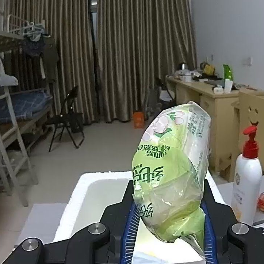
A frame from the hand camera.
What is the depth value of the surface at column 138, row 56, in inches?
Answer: approx. 142.7 in
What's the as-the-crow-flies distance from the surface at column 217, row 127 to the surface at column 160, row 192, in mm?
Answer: approx. 1855 mm
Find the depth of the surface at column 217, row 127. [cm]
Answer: approx. 180.5 cm
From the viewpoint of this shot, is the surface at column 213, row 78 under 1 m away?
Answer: no
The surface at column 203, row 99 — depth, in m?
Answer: approx. 2.006 m
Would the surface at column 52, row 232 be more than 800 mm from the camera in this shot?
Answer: no
